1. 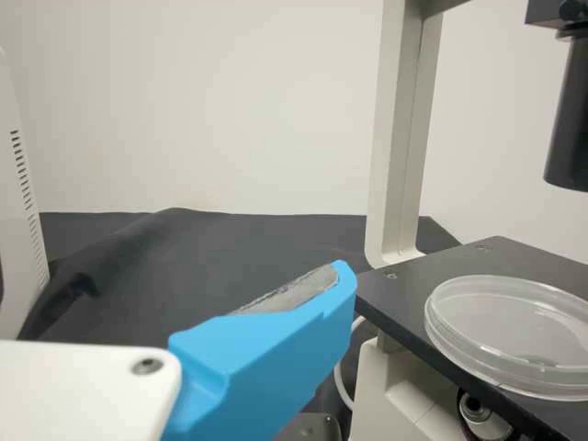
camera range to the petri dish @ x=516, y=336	8.7 in
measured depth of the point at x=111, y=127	42.3 in
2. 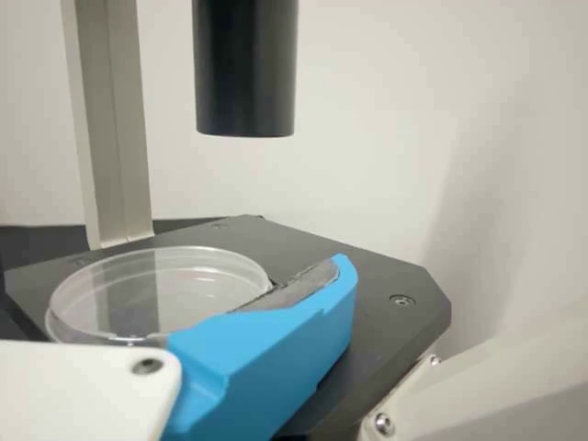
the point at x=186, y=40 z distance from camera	33.6 in
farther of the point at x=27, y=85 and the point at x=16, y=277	the point at x=27, y=85
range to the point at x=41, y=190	37.9 in
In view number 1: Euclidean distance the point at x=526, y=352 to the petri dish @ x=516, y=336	0.5 in
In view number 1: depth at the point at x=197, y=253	33.4 in
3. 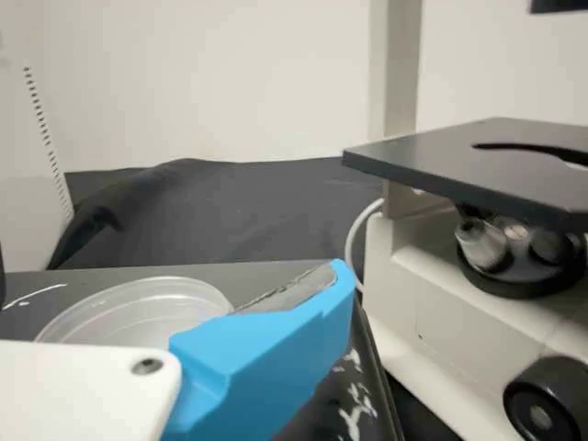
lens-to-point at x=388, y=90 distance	12.4 in
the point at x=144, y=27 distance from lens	40.1 in
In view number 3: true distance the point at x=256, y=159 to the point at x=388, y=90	33.5 in
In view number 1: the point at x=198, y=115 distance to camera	40.9 in
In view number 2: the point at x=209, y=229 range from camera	11.3 in
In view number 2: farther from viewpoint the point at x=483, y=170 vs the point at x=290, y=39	the point at x=483, y=170
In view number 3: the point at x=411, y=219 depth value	12.5 in
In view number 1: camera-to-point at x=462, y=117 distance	36.0 in
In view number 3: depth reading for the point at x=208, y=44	40.2 in
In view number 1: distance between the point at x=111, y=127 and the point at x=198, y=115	9.5 in
